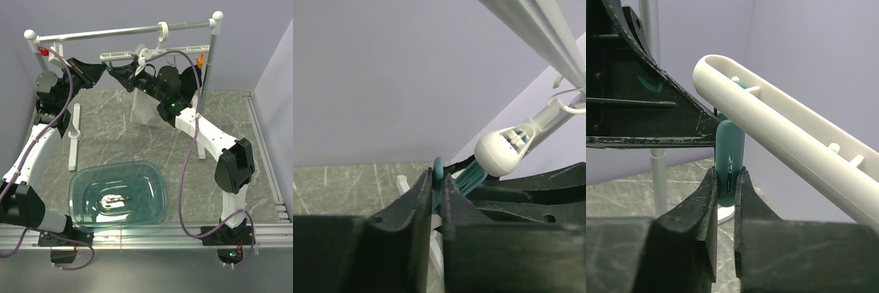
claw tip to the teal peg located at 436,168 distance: 0.008 m
